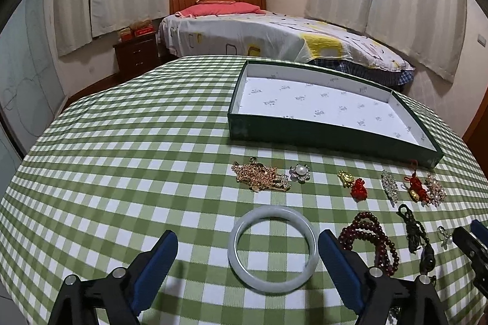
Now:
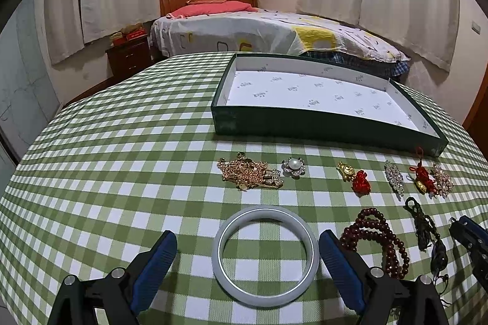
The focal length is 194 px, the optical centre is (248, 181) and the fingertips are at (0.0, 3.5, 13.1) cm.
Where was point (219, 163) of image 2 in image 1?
[233, 166]
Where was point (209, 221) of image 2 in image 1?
[225, 217]
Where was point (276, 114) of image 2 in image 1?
[285, 124]
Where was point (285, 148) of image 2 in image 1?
[293, 155]
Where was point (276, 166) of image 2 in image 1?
[284, 171]
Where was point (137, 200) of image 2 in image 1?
[156, 196]
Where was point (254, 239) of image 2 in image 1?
[264, 234]
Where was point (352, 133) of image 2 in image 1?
[353, 144]
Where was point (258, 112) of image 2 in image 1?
[270, 121]
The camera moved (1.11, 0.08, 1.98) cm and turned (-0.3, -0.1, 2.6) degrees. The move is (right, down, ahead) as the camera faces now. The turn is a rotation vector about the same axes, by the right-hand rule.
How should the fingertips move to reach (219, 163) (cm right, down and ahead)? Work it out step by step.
Same point in image 1: (233, 166)
Lens distortion: small
With the camera's turn undone = (233, 166) rotated by (0.3, 0.1, -2.6) degrees = (233, 166)
Parallax in x = 233 - 219 = 14 px
Pixels from centre = 233 - 248 = -15 px
Depth = (focal length × move right - pixels from centre × move ahead) / parallax = (194 × 1.11 - (-15) × 1.98) / 14 = (215.34 - (-29.7)) / 14 = 245.04 / 14 = 17.5 cm
Right of the camera = (x - centre x) × depth / focal length = (219 - 248) × 17.5 / 194 = -2.6 cm
Down from the camera = (y - centre y) × depth / focal length = (163 - 181) × 17.5 / 194 = -1.6 cm
From the fingertips = (right, down, depth) - fingertips = (-2.6, -1.6, 17.5) - (0.0, 3.5, 13.1) = (-2.6, -5.1, 4.4) cm
Between the fingers? no
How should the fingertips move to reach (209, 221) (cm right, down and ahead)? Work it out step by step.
Same point in image 1: (225, 217)
Lens distortion: small
With the camera's turn undone = (225, 217) rotated by (0.3, 0.1, -2.6) degrees = (227, 217)
Parallax in x = 227 - 209 = 18 px
Pixels from centre = 227 - 248 = -21 px
Depth = (focal length × move right - pixels from centre × move ahead) / parallax = (194 × 1.11 - (-21) × 1.98) / 18 = (215.34 - (-41.58)) / 18 = 256.92 / 18 = 14.3 cm
Right of the camera ≈ -3.0 cm
Down from the camera ≈ 3.1 cm
From the fingertips = (right, down, depth) - fingertips = (-3.0, 3.1, 14.3) - (0.0, 3.5, 13.1) = (-3.0, -0.4, 1.2) cm
Between the fingers? maybe
